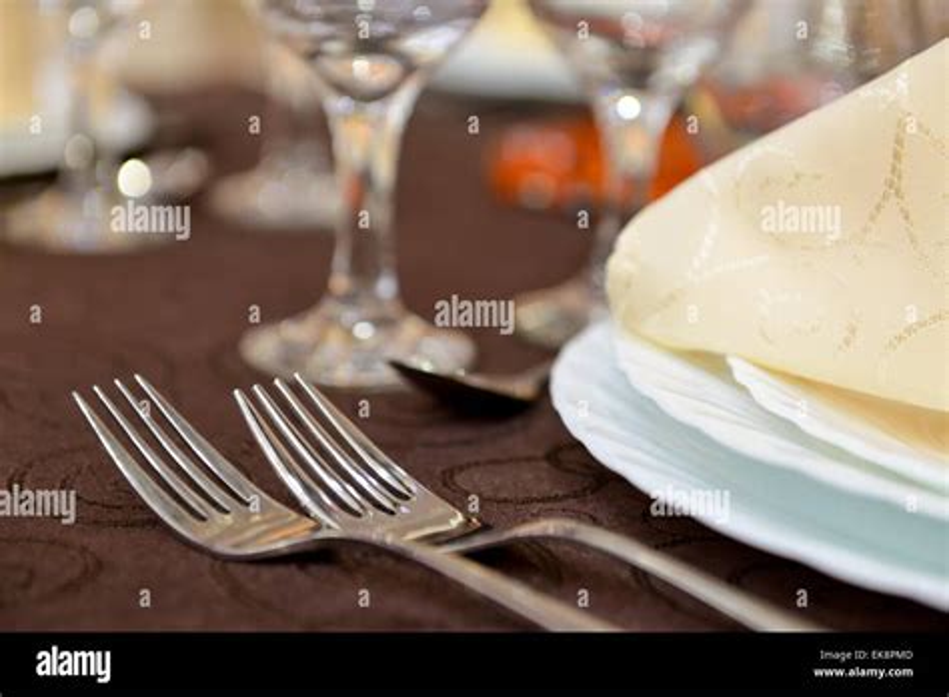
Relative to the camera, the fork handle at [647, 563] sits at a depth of fifty-one centimetres.
